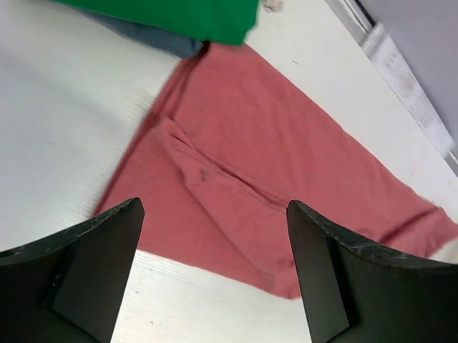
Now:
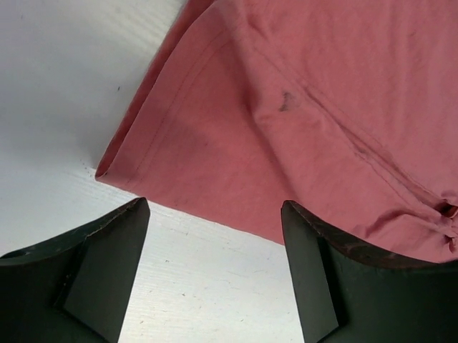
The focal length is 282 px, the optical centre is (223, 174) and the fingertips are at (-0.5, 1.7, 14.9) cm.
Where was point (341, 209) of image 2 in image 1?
[265, 245]
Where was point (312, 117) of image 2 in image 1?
[225, 184]
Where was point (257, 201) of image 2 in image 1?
[200, 242]
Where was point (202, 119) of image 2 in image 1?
[154, 189]
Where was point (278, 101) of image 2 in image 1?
[198, 175]
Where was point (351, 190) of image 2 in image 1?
[270, 231]
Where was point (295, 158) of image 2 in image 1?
[220, 210]
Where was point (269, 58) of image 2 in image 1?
[187, 153]
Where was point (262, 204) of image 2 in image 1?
[204, 243]
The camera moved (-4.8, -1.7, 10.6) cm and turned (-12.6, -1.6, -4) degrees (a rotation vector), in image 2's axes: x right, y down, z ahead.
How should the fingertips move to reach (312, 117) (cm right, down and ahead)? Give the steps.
Same point in image 1: (225, 184)
Lens distortion: small
Without the rotation = (225, 184) rotated by (12.6, 1.6, 4) degrees = (234, 122)
Shift in x = 234 − 312 = -78 px
Pixels from centre = 234 − 223 = 11 px
Depth = (focal length × move right − pixels from centre × move ahead) / shift = (282 × (-4.8) − 11 × 10.6) / (-78) = (-1353.6 − 116.6) / (-78) = -1470.2 / (-78) = 18.8 cm
Right of the camera = (x − centre x) × depth / focal length = (312 − 223) × 18.8 / 282 = 5.9 cm
Down from the camera = (y − centre y) × depth / focal length = (117 − 174) × 18.8 / 282 = -3.8 cm
From the fingertips = (right, down, depth) − fingertips = (5.9, -3.8, 18.8) − (-0.5, 1.7, 14.9) = (6.4, -5.5, 3.9) cm
Between the fingers? no
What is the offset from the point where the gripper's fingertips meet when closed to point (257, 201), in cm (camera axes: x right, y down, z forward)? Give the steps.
Same point in image 1: (200, 242)
Lens distortion: small
Without the rotation = (200, 242) rotated by (12.6, 1.6, 4) degrees = (206, 177)
Shift in x = 206 − 257 = -51 px
Pixels from centre = 206 − 223 = -17 px
Depth = (focal length × move right − pixels from centre × move ahead) / shift = (282 × (-4.8) − (-17) × 10.6) / (-51) = (-1353.6 − (-180.2)) / (-51) = -1173.4 / (-51) = 23.0 cm
Right of the camera = (x − centre x) × depth / focal length = (257 − 223) × 23.0 / 282 = 2.8 cm
Down from the camera = (y − centre y) × depth / focal length = (201 − 174) × 23.0 / 282 = 2.2 cm
From the fingertips = (right, down, depth) − fingertips = (2.8, 2.2, 23.0) − (-0.5, 1.7, 14.9) = (3.3, 0.5, 8.1) cm
Between the fingers? no
